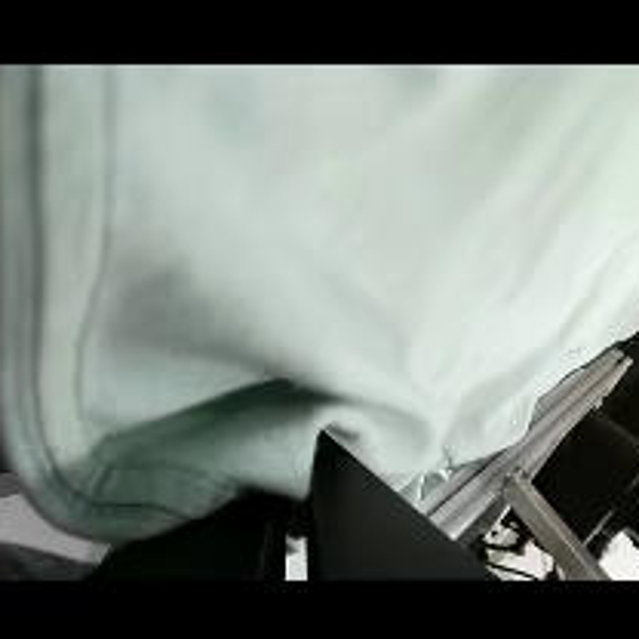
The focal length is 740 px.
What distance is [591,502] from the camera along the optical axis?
0.683 m

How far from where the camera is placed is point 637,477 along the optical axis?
2.208 feet

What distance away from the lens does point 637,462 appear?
68.2 centimetres

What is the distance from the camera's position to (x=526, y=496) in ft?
1.833
